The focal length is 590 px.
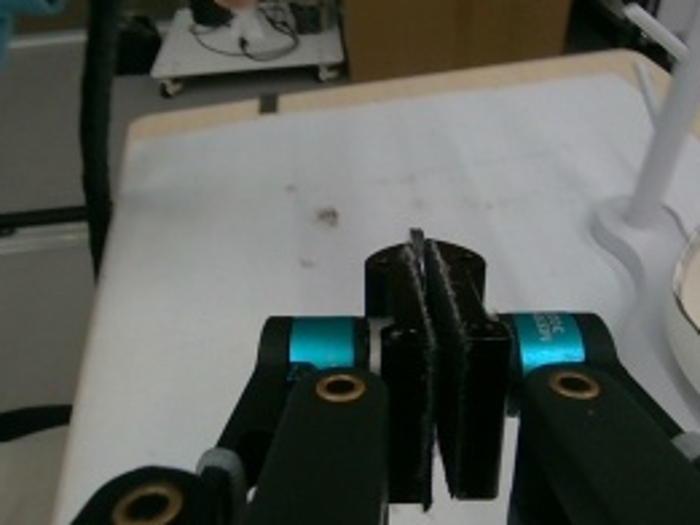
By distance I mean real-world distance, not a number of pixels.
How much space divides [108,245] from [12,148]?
1830 millimetres

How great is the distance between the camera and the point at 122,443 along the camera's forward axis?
321 millimetres

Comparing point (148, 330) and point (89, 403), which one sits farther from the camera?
point (148, 330)

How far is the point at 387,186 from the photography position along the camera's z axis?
0.489 meters

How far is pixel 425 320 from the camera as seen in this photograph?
3.43 inches

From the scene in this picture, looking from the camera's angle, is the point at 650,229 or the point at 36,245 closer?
the point at 650,229

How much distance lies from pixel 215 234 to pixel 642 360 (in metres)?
0.309

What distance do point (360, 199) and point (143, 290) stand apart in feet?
0.596

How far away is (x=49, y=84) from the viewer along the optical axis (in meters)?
2.352

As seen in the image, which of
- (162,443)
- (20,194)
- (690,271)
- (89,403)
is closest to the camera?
(690,271)

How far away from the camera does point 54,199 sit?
1730 millimetres

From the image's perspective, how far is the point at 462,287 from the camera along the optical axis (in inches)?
3.58

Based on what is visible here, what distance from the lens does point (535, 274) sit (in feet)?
1.299

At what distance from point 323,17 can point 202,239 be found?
2.415m

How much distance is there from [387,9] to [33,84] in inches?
58.08

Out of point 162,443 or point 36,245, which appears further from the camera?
point 36,245

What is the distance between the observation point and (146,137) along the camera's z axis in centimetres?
58.9

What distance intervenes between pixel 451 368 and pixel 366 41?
2.036m

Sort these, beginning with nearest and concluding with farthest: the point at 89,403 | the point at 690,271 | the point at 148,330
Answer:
1. the point at 690,271
2. the point at 89,403
3. the point at 148,330

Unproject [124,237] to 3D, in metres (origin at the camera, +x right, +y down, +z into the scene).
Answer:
(-0.178, -0.020, 0.464)

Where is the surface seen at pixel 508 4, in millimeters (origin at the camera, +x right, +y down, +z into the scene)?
(524, -857, 1930)

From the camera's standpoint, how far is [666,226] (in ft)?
1.328

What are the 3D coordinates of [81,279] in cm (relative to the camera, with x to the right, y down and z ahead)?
(-66.3, 4.3, 144.8)
